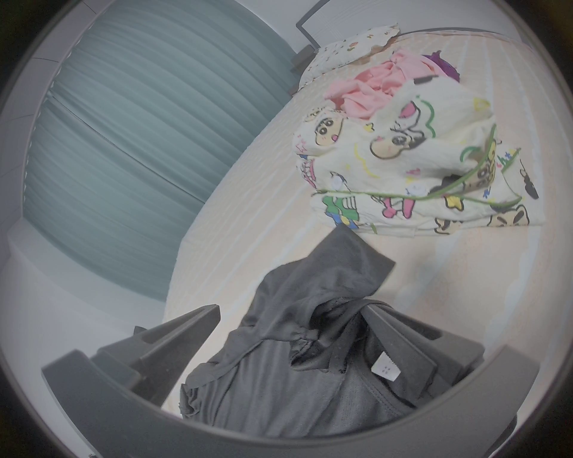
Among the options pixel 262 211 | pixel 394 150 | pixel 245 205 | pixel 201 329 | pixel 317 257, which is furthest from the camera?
pixel 245 205

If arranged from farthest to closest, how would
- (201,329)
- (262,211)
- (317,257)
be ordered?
1. (262,211)
2. (317,257)
3. (201,329)

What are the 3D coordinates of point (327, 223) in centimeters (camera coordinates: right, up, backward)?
(5.2, 0.7, -19.0)

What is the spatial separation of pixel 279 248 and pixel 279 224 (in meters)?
0.05

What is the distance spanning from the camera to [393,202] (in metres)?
0.11

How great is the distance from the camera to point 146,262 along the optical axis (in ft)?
4.55

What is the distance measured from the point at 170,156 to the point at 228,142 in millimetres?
530

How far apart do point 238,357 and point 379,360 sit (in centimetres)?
18.0

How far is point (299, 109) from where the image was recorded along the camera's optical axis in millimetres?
601

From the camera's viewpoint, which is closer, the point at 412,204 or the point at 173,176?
the point at 412,204

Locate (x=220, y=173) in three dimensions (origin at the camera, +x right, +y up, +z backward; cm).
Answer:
(-60.7, 51.5, -132.8)

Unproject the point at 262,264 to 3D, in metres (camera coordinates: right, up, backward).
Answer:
(-0.038, -0.058, -0.250)

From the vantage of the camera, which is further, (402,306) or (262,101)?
(262,101)

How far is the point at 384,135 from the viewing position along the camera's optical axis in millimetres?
106

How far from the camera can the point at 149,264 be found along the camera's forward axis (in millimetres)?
1414

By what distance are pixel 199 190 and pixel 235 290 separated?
1.36m

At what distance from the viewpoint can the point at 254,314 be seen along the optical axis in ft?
0.61

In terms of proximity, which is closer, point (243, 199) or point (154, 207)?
point (243, 199)

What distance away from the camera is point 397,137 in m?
0.09

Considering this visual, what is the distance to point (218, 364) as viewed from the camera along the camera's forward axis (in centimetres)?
18.1

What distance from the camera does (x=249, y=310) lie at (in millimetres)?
196

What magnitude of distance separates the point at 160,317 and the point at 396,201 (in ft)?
8.38

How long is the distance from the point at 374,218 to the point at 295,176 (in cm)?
22.2
